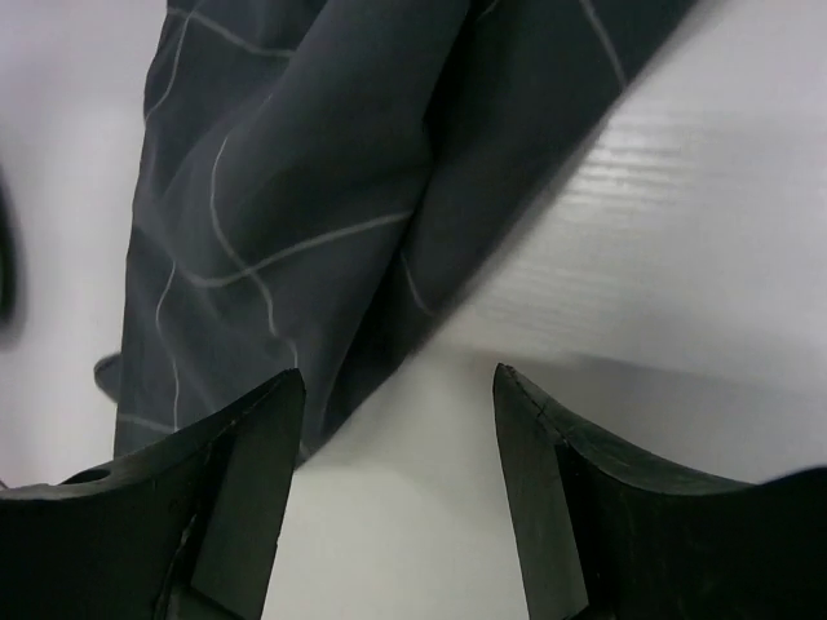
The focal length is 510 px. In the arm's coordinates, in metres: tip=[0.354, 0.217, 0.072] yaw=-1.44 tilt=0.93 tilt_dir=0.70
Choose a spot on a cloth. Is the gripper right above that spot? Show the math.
Cloth: at (345, 151)
Going straight down, the gripper lands at: (465, 355)
Offset right in the picture: about -0.011 m
Offset up in the picture: about 0.064 m
Picture right, in the arm's axes = (cos(yaw), sin(yaw)) = (cos(-1.44), sin(-1.44)) = (0.130, -0.991)
Picture up, in the arm's axes = (-sin(yaw), cos(yaw)) = (0.991, 0.130)
Move = offset right * picture right + offset up * picture up = -0.011 * (0.130, -0.991) + 0.064 * (0.991, 0.130) = (0.062, 0.019) m
Target = tip + move = (0.354, 0.217) + (0.062, 0.019) = (0.416, 0.236) m
Length of the move = sqrt(0.062^2 + 0.019^2) = 0.065 m
Lined up (within 0.02 m)? 0.065 >= 0.02, so no
